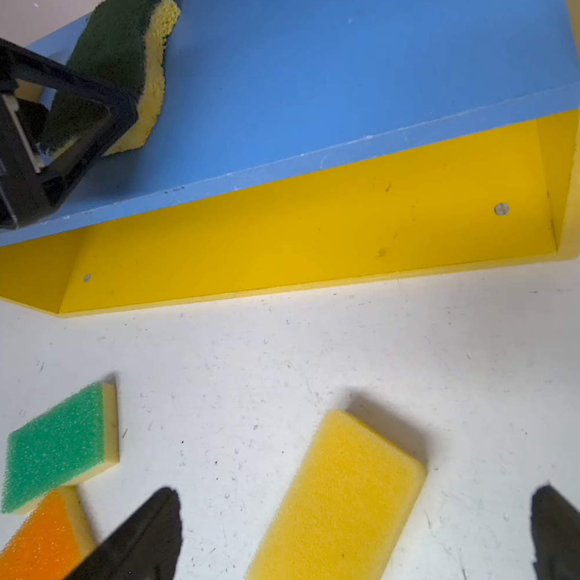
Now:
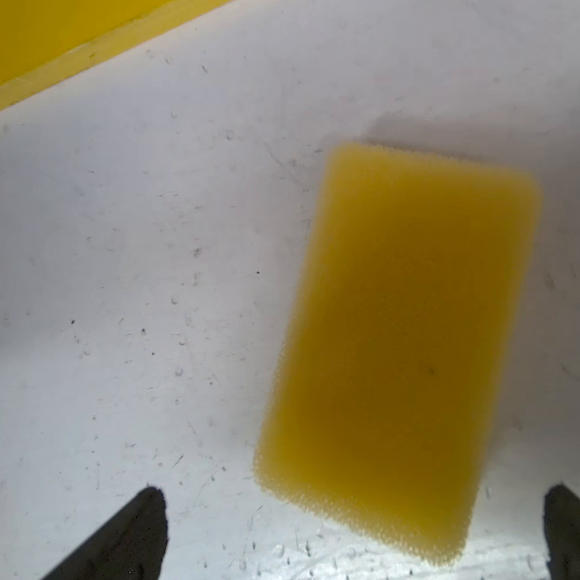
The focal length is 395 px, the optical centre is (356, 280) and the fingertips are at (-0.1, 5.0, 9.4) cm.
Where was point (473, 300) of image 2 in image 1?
[372, 524]
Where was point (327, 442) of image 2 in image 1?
[283, 575]
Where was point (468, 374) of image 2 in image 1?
[360, 564]
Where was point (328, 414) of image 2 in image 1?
[288, 559]
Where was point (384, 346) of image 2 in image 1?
[324, 532]
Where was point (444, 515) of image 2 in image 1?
out of view
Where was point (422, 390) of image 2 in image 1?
[336, 564]
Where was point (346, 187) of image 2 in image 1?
[327, 435]
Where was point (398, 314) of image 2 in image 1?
[334, 516]
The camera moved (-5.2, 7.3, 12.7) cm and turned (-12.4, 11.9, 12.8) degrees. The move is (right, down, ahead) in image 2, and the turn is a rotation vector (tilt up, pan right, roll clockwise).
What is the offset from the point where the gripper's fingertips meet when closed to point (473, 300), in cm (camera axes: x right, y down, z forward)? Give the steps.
Match in image 1: (372, 524)
Lens distortion: small
With the camera's turn undone = (372, 524) rotated by (12.4, -11.9, -12.8) degrees = (332, 419)
Shift in x = 332 - 473 = -141 px
Pixels from centre = 332 - 356 = -24 px
Depth = (focal length * move right - pixels from centre * move ahead) / shift = (395 * (-5.2) - (-24) * 12.7) / (-141) = (-2054 - (-304.8)) / (-141) = -1749.2 / (-141) = 12.4 cm
Right of the camera = (x - centre x) * depth / focal length = (473 - 356) * 12.4 / 395 = 3.7 cm
Down from the camera = (y - centre y) * depth / focal length = (300 - 280) * 12.4 / 395 = 0.6 cm
From the fingertips = (right, down, depth) - fingertips = (3.7, 0.6, 12.4) - (-0.1, 5.0, 9.4) = (3.8, -4.4, 3.0) cm
If I closed now, would that point be between the fingertips? no
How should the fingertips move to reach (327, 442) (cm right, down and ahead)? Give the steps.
Match in image 1: (283, 575)
Lens distortion: small, but non-square pixels can throw off triangulation
Depth by eye ≈ 12.4 cm
Right of the camera ≈ -0.9 cm
Down from the camera ≈ 4.8 cm
From the fingertips = (right, down, depth) - fingertips = (-0.9, 4.8, 12.4) - (-0.1, 5.0, 9.4) = (-0.8, -0.2, 3.0) cm
If I closed now, would that point be between the fingertips? no
